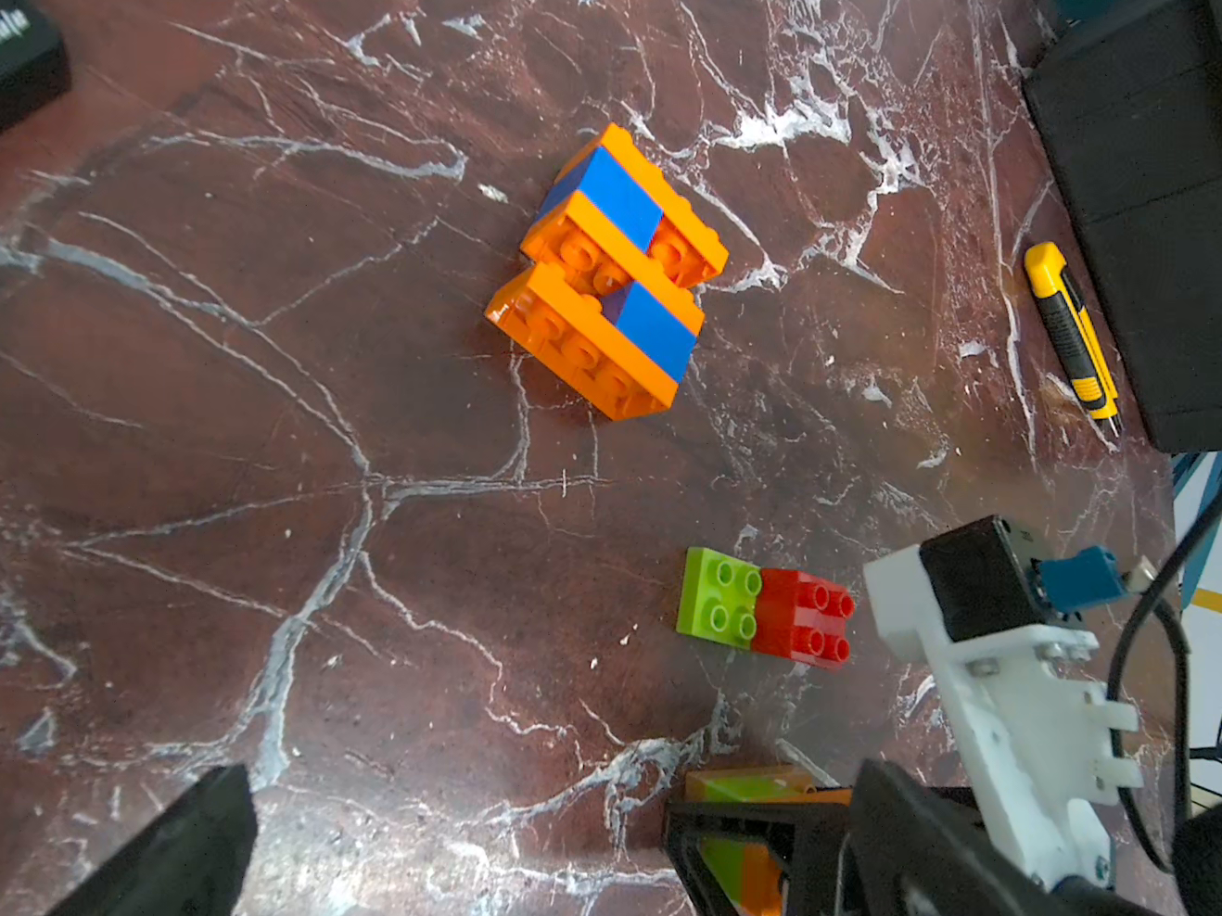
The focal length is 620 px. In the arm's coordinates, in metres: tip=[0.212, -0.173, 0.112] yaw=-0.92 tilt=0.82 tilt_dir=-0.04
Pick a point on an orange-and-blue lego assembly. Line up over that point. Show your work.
Orange-and-blue lego assembly: pixel (604, 313)
Spot straight below the gripper: (351, 667)
Offset right in the image: about 0.075 m
Offset up in the image: about 0.104 m
Image right, in the arm's axes = (cos(yaw), sin(yaw)) = (cos(-0.92), sin(-0.92)) = (0.606, -0.796)
Image up, in the arm's axes = (-sin(yaw), cos(yaw)) = (0.796, 0.606)
Move = offset right * image right + offset up * image up = 0.075 * (0.606, -0.796) + 0.104 * (0.796, 0.606) = (0.128, 0.003) m
New position = tip + move = (0.212, -0.173) + (0.128, 0.003) = (0.340, -0.170) m
Length of the move = sqrt(0.128^2 + 0.003^2) = 0.128 m
Lined up already (within 0.02 m)? 0.128 >= 0.02, so no
